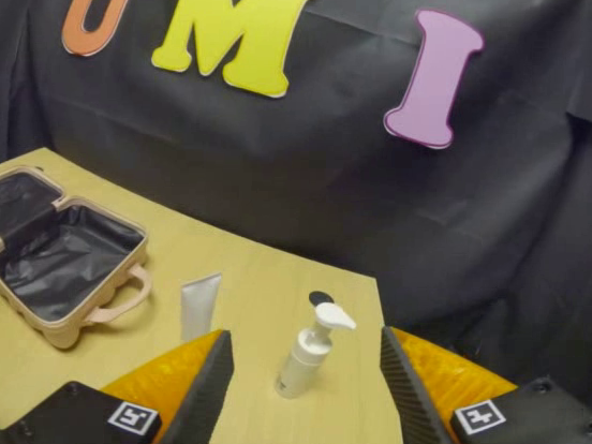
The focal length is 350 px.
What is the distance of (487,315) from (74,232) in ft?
3.538

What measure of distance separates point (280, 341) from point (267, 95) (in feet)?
1.847

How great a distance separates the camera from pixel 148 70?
0.731m

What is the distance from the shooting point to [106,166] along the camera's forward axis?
85.2cm

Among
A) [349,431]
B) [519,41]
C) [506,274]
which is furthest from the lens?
[506,274]

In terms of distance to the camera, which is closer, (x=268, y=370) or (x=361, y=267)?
(x=268, y=370)

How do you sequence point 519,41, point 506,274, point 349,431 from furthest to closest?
point 506,274 > point 519,41 > point 349,431

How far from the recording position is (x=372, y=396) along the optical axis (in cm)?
49.2

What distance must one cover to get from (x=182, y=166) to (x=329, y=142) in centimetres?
35.6

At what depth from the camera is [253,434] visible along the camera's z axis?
379 millimetres

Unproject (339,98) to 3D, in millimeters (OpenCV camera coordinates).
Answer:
(90, -293, 689)

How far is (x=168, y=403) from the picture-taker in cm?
9.0

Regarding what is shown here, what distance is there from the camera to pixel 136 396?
92mm

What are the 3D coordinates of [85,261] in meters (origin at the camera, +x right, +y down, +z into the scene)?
(-0.373, 0.082, 0.540)

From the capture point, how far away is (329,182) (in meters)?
0.776

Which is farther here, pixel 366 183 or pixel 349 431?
pixel 366 183

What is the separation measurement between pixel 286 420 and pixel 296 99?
0.676m

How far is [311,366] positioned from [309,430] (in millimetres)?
118

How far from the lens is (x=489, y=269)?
831 mm

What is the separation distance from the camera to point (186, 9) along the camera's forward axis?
0.652 m

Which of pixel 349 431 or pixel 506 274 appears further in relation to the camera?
pixel 506 274

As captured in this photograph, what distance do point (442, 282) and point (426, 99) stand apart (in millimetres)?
518

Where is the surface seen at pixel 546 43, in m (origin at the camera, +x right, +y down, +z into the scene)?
(0.598, -0.479, 0.579)
